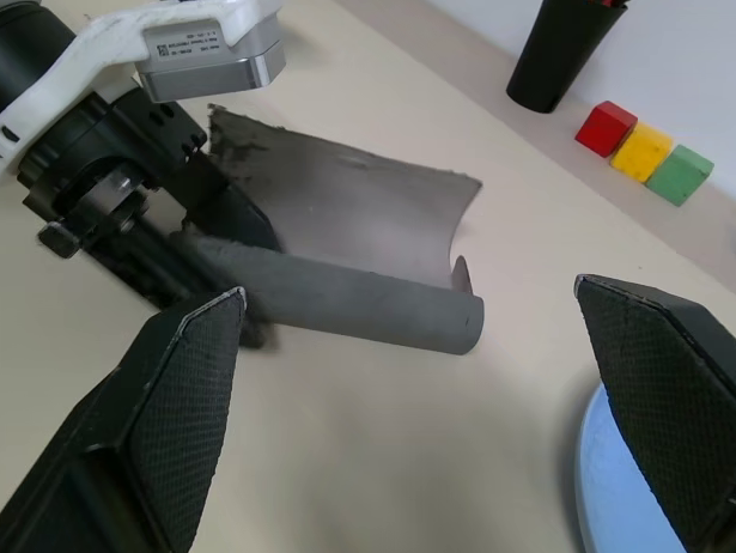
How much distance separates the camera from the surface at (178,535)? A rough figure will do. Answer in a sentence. Looking through the camera, the surface at (178,535) is about 68 mm away.
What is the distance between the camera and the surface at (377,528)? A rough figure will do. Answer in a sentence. Relative to the camera, the surface at (377,528) sits at a depth of 177 mm.
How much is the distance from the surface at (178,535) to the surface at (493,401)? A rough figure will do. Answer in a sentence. The distance from the surface at (178,535) to the surface at (493,401) is 188 mm.
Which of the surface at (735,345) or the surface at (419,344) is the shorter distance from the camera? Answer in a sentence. Between the surface at (735,345) and the surface at (419,344), the one more in the foreground is the surface at (735,345).
